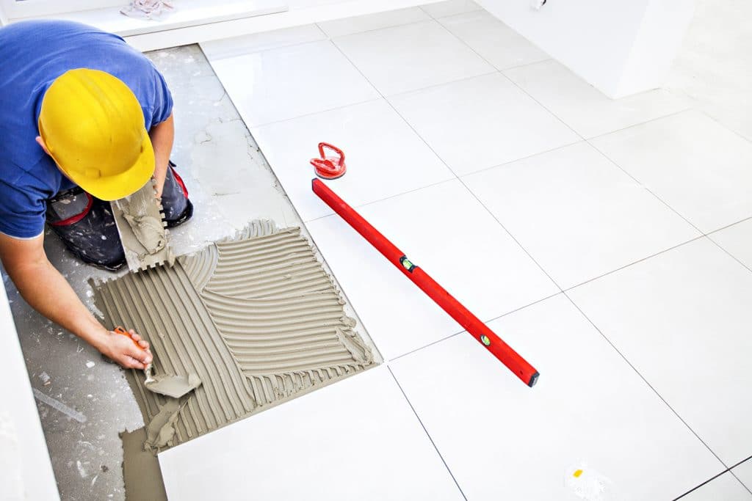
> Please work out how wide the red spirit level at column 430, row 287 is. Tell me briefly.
4cm, roughly.
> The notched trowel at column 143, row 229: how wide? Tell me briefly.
Best guess: 13cm.
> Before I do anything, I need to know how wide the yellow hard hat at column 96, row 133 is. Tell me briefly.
Looks like 21cm.
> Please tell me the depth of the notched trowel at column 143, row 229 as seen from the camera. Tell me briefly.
Approximately 188cm.
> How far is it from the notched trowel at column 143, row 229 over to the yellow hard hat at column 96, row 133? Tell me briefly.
Approximately 50cm.
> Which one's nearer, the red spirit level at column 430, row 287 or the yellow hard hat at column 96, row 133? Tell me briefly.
That's the yellow hard hat.
